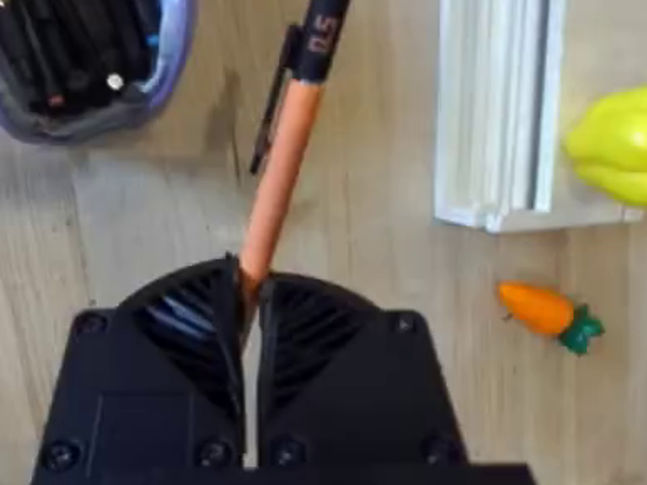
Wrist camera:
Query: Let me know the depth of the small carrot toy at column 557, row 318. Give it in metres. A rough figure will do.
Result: Roughly 0.40 metres.
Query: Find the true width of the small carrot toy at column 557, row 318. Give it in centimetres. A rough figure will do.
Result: Roughly 3 centimetres.
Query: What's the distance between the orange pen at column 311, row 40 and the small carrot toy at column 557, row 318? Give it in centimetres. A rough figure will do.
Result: Roughly 32 centimetres.
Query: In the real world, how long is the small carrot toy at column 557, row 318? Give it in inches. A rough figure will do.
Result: Roughly 3 inches.
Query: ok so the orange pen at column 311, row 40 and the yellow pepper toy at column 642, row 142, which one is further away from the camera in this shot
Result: The yellow pepper toy.
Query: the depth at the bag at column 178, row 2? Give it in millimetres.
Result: Roughly 254 millimetres.
